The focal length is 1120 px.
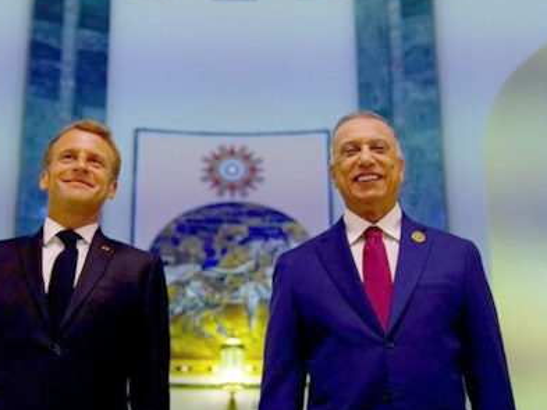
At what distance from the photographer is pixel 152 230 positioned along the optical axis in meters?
10.5

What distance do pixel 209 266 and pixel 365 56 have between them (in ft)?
8.66

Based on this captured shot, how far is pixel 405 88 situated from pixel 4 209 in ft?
13.0

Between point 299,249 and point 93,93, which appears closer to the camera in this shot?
point 299,249

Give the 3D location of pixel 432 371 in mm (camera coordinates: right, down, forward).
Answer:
(390, 411, 2741)

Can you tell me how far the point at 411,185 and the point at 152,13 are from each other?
3304mm

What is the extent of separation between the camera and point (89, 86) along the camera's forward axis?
11004mm

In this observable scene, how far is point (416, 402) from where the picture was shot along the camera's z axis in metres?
2.69

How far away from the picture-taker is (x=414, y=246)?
9.67 feet

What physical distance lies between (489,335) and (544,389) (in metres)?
6.69

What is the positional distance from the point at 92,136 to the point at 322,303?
0.81 metres

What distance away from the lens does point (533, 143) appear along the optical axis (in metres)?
10.1

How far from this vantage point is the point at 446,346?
279 centimetres

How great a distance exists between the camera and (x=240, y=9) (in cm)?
1155

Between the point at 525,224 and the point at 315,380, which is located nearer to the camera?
the point at 315,380

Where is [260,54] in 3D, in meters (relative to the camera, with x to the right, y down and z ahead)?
(-0.13, -1.52, 11.28)

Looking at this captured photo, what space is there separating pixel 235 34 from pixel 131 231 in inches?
95.2

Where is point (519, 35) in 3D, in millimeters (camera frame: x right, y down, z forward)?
(2300, -1585, 10470)

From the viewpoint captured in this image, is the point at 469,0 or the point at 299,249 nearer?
the point at 299,249

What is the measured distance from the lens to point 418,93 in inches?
425

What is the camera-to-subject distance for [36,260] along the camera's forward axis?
3.02m
